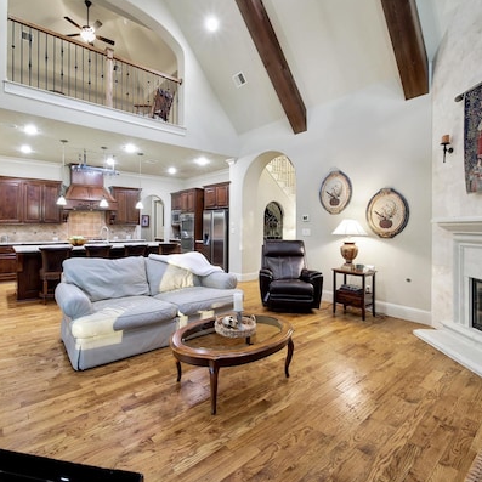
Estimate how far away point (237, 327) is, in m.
2.334
